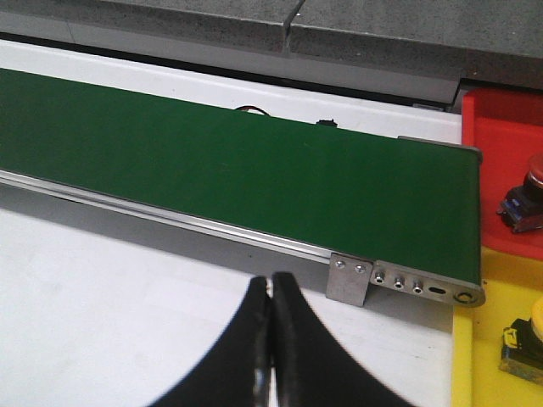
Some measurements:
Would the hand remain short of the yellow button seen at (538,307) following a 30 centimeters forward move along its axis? Nope.
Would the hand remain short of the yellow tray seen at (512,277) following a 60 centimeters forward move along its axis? Nope.
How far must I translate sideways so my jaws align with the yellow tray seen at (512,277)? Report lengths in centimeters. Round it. Right: 21 centimeters.
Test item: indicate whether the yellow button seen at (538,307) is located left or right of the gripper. Right.
